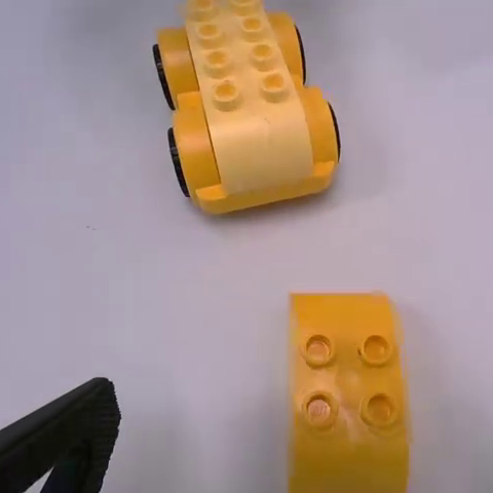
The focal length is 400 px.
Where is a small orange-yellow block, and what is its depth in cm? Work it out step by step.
Location: (347, 412)
Edge pixels: (291, 392), (406, 392)
Apparent span = 406 - 291 = 115 px
True span: about 3.0 cm
Distance = focal length * true span / apparent span = 400 * 3.0 / 115 = 10.4 cm
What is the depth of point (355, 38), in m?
0.212
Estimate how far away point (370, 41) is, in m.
0.212
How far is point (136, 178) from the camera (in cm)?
16.7
